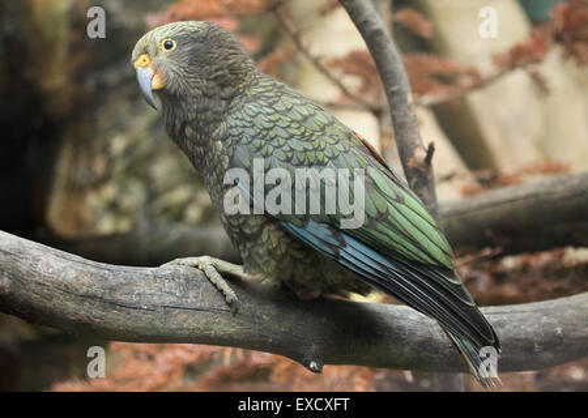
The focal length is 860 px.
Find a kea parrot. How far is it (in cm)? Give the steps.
Pixel: (292, 144)
Edges: (140, 39), (495, 379)
Size in the image = √((495 - 140)² + (379 - 39)²) = 492 px
True size ≈ 45.0 cm
Depth = focal length × true size / size in the image = 860 × 45.0 / 492 = 78.7 cm
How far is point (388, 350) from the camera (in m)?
0.84
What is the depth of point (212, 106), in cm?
80.8
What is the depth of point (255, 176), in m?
0.77
